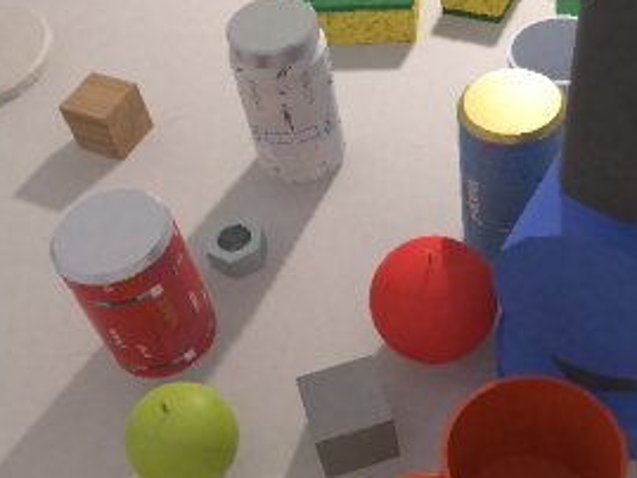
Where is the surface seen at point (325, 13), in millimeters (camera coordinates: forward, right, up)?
(770, 7, 190)

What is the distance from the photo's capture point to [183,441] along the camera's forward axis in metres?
0.492

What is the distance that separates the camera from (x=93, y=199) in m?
0.551

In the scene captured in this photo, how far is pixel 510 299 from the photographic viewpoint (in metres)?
0.444

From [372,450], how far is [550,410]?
0.110m

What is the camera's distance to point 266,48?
0.598 m

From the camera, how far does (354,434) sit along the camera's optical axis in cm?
49.1

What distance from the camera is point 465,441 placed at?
46.3 cm

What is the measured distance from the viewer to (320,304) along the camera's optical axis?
61.0cm

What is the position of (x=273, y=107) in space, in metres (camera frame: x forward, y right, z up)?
(0.628, -0.030, 0.090)

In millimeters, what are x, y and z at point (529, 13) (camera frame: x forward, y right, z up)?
(782, 185, 198)

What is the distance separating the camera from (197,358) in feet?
1.931

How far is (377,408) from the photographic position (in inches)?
19.53
